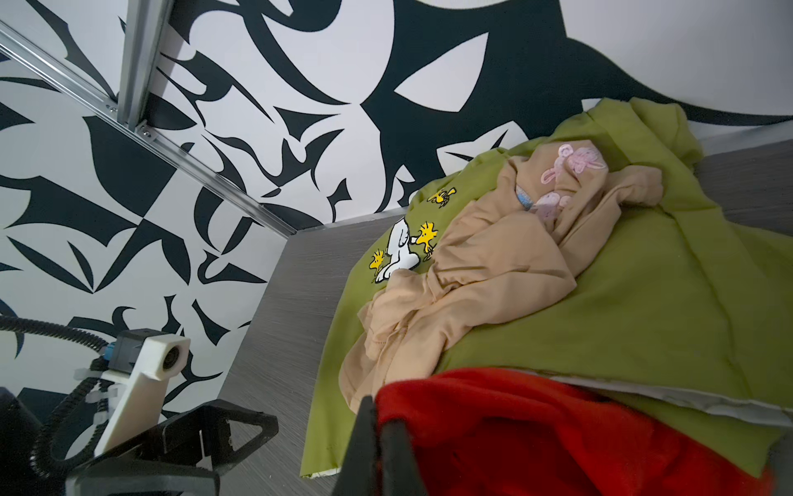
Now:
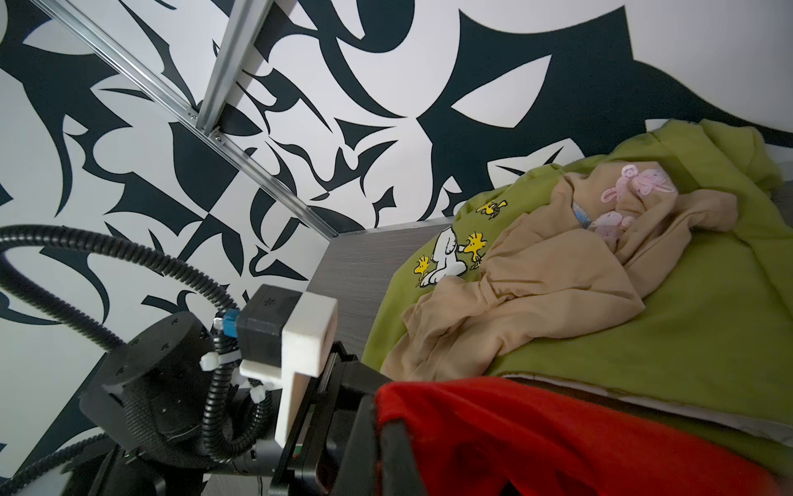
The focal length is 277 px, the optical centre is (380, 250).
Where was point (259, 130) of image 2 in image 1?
[193, 123]
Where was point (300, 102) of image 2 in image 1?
[233, 89]
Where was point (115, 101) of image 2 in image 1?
[9, 93]
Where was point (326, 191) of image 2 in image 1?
[277, 187]
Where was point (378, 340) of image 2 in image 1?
[336, 342]
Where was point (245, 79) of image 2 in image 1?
[166, 64]
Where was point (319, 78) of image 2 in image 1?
[250, 62]
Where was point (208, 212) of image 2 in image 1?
[143, 217]
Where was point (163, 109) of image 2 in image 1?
[74, 101]
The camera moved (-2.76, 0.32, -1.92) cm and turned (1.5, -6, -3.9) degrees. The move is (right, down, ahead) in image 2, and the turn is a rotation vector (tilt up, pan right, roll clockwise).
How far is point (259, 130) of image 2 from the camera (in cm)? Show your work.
Match in image 1: (193, 123)
Lens distortion: small, but non-square pixels can throw off triangulation
Depth by eye ≈ 59.4 cm
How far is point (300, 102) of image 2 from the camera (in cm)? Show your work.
Match in image 1: (233, 89)
Lens distortion: small, but non-square pixels can throw off triangulation
Depth by eye ≈ 47.5 cm
